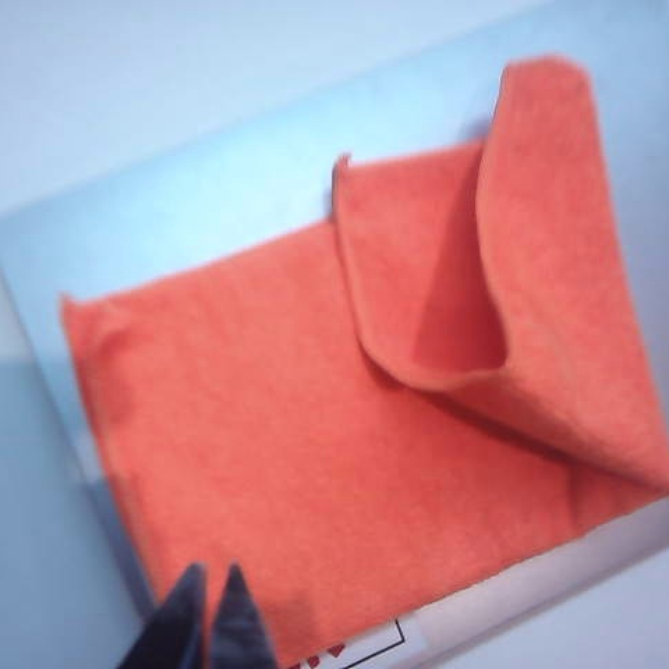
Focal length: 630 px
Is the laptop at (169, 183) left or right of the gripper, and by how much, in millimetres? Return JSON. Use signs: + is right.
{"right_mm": -38}
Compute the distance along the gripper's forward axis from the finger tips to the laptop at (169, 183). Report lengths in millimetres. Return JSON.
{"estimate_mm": 200}
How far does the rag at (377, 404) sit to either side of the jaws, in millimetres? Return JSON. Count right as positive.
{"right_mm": 47}
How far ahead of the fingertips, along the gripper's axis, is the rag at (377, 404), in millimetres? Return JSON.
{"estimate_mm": 141}
